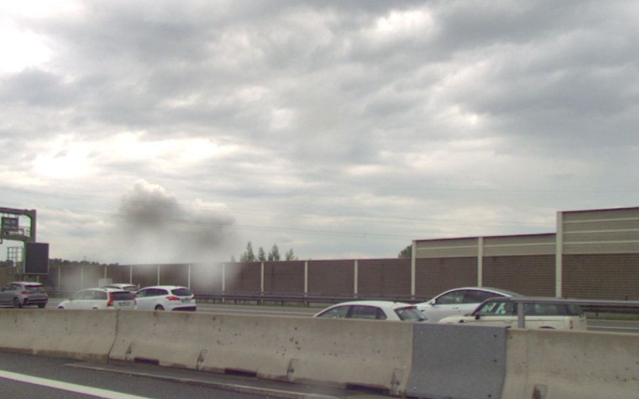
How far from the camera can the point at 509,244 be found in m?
34.5

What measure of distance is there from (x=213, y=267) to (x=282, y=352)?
40.9 m

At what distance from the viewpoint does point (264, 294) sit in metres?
44.9

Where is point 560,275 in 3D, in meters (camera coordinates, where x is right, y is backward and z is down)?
(11.50, -32.60, 3.62)

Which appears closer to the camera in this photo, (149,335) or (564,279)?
(149,335)

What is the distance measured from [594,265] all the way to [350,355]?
27018 mm

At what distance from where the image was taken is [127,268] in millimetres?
55573

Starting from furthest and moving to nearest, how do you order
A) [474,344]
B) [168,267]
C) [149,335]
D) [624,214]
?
[168,267], [624,214], [149,335], [474,344]

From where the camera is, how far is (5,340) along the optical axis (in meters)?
12.1

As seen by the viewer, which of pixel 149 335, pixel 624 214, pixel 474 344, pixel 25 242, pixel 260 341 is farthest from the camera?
pixel 25 242

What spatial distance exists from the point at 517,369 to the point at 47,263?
2460 inches

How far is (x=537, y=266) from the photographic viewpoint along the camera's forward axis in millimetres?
33387

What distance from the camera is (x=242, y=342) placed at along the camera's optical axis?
8.78 metres

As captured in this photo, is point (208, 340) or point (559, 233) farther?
point (559, 233)

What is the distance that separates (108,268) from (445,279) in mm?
33453

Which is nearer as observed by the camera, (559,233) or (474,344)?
(474,344)

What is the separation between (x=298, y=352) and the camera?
8193 millimetres

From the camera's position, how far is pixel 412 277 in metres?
37.7

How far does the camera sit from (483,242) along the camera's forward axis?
35.4 metres

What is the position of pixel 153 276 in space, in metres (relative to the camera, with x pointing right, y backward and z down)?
(-13.76, -53.01, 6.18)

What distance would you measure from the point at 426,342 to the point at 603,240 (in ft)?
89.2

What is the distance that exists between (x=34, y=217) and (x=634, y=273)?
5246 centimetres

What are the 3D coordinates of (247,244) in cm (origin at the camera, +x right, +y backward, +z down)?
(-801, -7185, 493)
